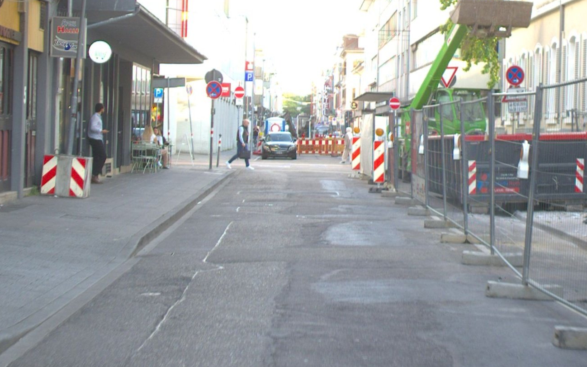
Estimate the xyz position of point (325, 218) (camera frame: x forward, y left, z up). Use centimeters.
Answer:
(2544, -53, -57)

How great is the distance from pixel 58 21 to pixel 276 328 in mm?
18447

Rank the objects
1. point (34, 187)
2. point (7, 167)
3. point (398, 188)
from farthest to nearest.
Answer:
point (398, 188)
point (34, 187)
point (7, 167)

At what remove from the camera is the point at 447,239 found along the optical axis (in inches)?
839

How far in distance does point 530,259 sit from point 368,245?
2.70m

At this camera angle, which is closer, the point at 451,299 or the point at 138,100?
the point at 451,299

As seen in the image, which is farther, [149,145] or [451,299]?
[149,145]

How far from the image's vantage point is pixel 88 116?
29.1m

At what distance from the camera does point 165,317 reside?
1251cm

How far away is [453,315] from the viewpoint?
12784 mm

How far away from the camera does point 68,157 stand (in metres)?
28.8

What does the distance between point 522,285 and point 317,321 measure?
2.98 metres

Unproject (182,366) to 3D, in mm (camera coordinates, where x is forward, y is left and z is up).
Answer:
(9734, 693, -1135)

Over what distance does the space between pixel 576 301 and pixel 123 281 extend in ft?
15.0

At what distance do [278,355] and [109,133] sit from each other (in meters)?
25.0

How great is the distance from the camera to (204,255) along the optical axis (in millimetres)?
18787

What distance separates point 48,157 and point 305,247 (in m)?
10.6

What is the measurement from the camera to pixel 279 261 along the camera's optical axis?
17.9 meters

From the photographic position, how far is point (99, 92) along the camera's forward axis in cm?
3446

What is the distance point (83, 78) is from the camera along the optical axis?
104ft

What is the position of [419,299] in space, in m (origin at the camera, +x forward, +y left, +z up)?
(13.90, -1.13, -1.03)

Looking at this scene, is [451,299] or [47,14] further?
[47,14]

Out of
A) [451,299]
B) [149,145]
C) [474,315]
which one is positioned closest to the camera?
[474,315]
